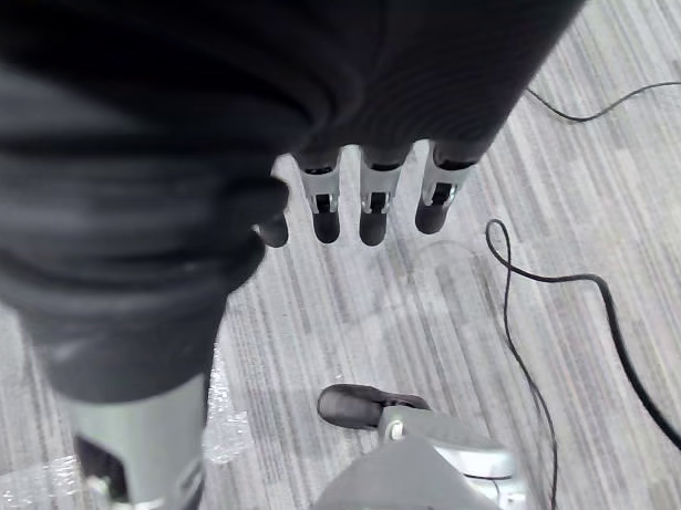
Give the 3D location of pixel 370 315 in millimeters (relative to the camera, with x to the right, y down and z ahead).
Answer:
(56, 117, 660)

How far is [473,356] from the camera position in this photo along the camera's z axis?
2.165 ft

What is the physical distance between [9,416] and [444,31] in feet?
2.77

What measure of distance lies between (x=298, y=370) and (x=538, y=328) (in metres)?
0.46

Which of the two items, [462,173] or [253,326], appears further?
[253,326]

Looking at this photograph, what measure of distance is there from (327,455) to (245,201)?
64.6cm

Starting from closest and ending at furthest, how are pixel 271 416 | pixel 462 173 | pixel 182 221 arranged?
pixel 182 221
pixel 462 173
pixel 271 416

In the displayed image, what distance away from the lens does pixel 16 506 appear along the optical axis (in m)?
0.53

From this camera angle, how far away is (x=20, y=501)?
532 millimetres

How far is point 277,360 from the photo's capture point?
625 millimetres

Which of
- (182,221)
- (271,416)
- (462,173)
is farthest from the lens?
(271,416)

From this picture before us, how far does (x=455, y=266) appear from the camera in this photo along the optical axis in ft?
2.28

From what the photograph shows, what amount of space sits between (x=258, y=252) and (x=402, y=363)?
62.3 centimetres

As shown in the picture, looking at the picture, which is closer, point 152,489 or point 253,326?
point 152,489

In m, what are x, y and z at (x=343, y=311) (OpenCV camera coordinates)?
(0.006, 0.108, 0.657)

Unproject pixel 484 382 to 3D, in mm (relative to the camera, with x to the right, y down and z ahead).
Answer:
(264, 236, 651)

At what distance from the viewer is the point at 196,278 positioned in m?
0.06

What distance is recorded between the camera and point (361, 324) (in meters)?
0.66

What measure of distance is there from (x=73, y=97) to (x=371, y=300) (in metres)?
0.64

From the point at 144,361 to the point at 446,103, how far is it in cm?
8.4

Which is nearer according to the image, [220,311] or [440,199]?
[220,311]

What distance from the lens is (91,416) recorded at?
0.195ft

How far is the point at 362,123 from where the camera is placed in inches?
3.38
